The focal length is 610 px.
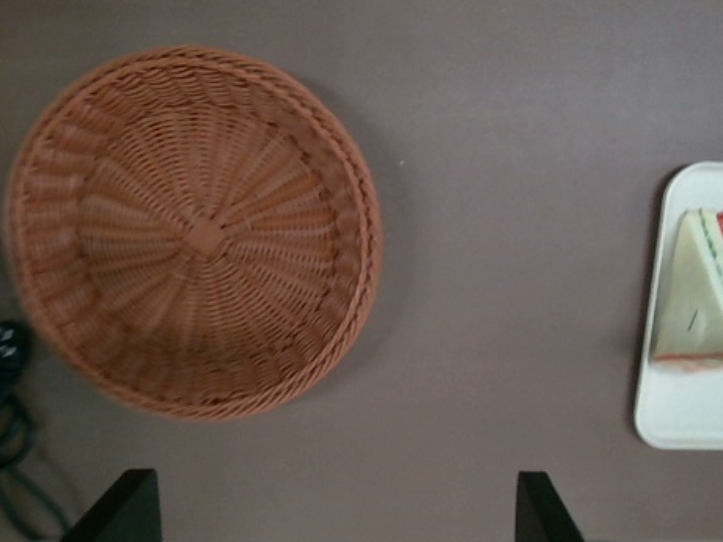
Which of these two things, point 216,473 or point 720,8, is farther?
point 216,473

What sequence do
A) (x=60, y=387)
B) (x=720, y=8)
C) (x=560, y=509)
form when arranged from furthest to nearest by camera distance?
(x=60, y=387) → (x=720, y=8) → (x=560, y=509)

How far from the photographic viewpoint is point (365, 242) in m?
0.477

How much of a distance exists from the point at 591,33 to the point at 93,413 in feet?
1.809

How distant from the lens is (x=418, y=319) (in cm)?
54.7

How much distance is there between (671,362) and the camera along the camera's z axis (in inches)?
21.10

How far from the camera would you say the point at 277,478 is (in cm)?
57.7

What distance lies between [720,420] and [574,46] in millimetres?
373

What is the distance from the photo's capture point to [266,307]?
1.741 feet

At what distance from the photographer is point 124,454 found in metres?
0.574

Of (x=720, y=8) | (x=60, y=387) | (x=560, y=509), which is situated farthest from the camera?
(x=60, y=387)

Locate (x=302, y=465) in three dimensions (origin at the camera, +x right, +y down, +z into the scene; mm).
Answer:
(-55, 184, 574)

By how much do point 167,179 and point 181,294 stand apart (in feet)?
0.320

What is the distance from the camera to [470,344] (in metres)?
0.551

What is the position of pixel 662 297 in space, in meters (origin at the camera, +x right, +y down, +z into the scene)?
(0.273, 0.024, 0.540)

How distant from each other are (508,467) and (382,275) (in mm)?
223

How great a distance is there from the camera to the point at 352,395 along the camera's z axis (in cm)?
56.1

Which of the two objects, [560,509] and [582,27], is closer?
[560,509]

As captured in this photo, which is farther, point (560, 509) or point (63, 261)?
point (63, 261)

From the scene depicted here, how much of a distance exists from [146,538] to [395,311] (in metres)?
0.413

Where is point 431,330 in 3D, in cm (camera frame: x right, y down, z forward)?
(6.4, 5.4, 54.9)

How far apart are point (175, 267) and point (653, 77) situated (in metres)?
0.436

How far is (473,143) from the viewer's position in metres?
0.519
